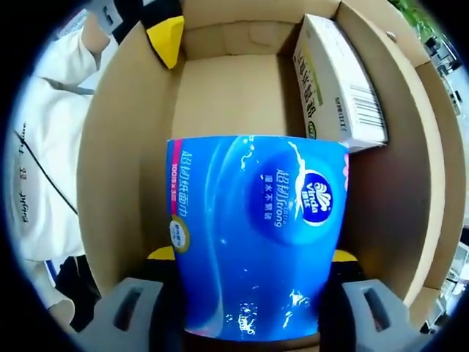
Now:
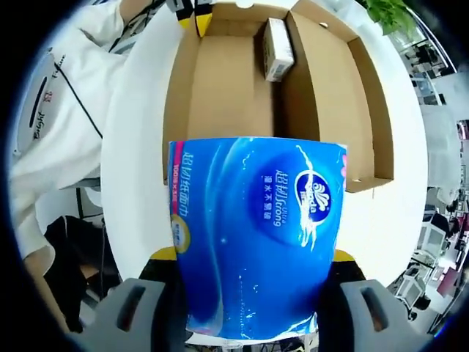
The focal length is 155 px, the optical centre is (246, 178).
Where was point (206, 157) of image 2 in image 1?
moved
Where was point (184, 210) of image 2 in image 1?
moved
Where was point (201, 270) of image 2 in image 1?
moved
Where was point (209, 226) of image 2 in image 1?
moved
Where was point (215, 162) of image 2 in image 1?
moved
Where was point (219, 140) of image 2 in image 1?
moved
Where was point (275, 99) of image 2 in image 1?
hidden
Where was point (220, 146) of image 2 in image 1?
moved
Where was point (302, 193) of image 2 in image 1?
moved
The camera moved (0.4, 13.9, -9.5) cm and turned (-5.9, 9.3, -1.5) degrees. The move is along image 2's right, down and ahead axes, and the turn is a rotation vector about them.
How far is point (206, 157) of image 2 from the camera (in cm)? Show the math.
Match in image 1: it moved, so can't triangulate
Estimated depth ≈ 6.4 cm
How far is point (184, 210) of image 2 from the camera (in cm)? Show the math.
Match in image 1: it moved, so can't triangulate
Estimated depth ≈ 6.3 cm
